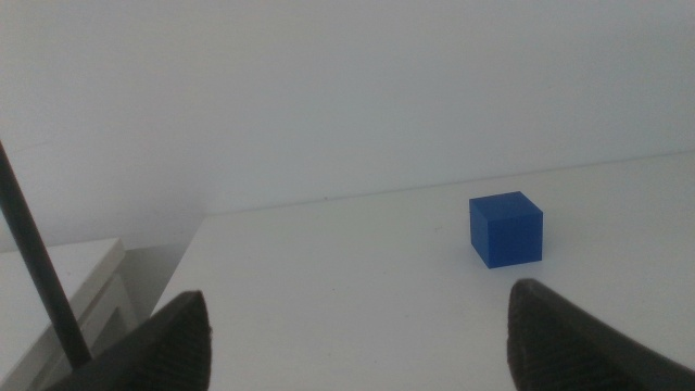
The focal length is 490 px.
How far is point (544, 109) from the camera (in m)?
0.60
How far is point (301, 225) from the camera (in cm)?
57.6
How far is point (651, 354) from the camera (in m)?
0.08
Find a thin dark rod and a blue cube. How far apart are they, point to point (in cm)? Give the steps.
Thin dark rod: at (57, 314), depth ≈ 39.8 cm
Blue cube: at (505, 215), depth ≈ 42.5 cm
Difference across the image ≈ 37.8 cm
Depth difference = 42.5 - 39.8 = 2.7 cm
Straight-line distance = sqrt(difference across the image^2 + depth difference^2) = sqrt(37.8^2 + 2.7^2) = 37.9 cm
